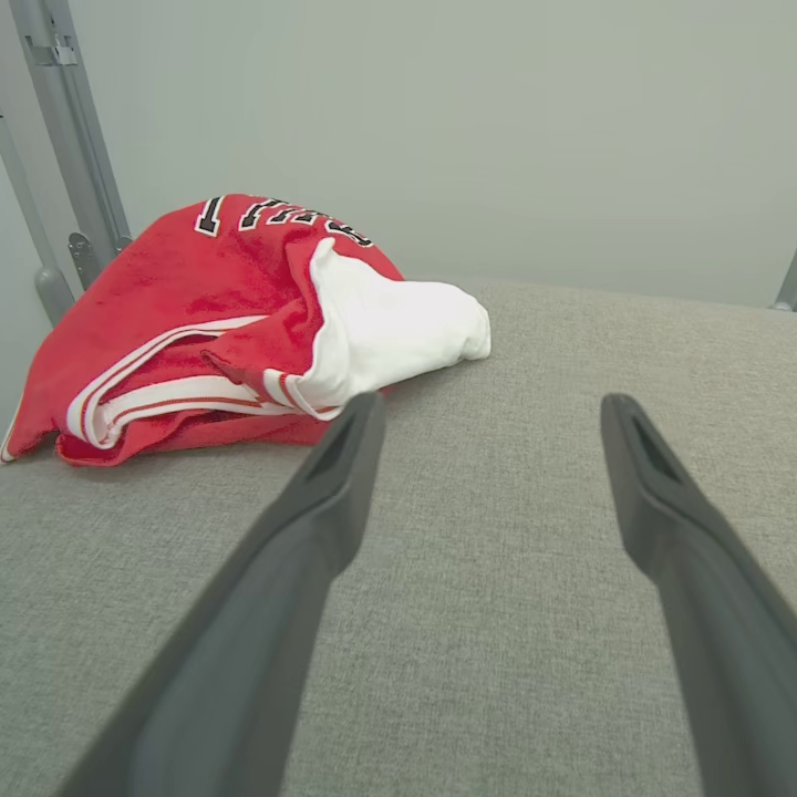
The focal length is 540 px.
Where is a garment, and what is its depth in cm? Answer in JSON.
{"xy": [241, 258], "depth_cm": 33.2}
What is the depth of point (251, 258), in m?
0.331
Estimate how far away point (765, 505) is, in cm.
25.9
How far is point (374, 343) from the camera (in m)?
0.277
